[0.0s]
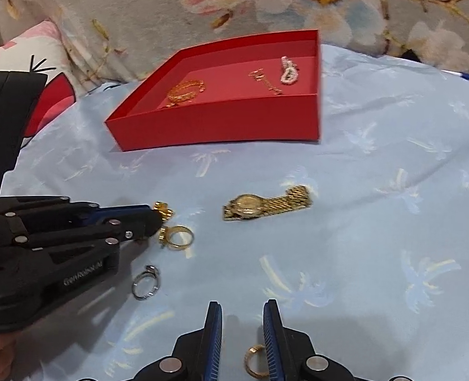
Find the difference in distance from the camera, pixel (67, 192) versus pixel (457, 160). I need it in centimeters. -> ~8 centimeters
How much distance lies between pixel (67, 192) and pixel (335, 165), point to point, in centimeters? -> ~29 centimeters
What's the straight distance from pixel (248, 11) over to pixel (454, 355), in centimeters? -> ~56 centimeters
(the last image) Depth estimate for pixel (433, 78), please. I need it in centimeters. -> ~31 centimeters
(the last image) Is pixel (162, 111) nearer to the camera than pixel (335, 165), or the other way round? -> Pixel (335, 165)
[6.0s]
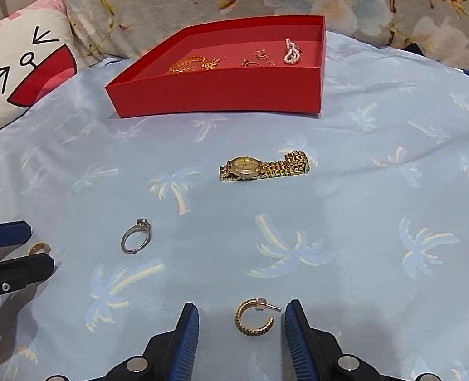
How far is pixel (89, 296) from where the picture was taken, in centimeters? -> ~14 centimeters
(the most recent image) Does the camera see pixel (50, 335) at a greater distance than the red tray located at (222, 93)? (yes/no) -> No
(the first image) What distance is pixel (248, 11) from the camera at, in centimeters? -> ~45 centimeters
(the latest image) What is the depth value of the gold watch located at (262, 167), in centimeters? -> ~20 centimeters
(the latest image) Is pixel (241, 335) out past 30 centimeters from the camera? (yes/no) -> No
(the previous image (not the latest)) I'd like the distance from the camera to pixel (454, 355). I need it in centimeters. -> ~9 centimeters
